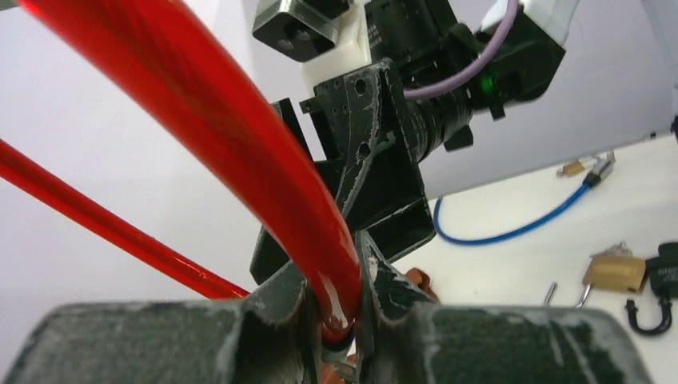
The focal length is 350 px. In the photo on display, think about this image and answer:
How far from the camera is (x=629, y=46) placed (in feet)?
2.10

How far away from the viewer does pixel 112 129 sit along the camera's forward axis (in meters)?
0.72

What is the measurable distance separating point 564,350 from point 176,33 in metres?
0.06

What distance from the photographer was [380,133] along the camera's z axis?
180 mm

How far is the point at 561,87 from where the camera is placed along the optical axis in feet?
2.44

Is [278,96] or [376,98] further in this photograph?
[278,96]

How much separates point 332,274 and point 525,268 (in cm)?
59.7

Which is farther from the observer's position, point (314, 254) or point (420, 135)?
point (420, 135)

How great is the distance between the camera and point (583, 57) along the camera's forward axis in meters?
0.69

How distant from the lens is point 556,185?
2.337 ft

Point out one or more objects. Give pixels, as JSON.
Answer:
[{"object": "red cable", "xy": [240, 135]}]

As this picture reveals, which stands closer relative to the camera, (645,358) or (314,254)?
(314,254)

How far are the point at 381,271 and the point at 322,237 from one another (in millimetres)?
27

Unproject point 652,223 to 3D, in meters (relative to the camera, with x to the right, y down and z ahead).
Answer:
(0.447, 0.044, 0.497)

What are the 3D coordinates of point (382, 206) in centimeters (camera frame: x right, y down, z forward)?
(2.1, 0.7, 19.2)

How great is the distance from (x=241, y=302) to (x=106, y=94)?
882 millimetres

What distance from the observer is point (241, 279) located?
2.634ft

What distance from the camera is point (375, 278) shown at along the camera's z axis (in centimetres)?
9.2
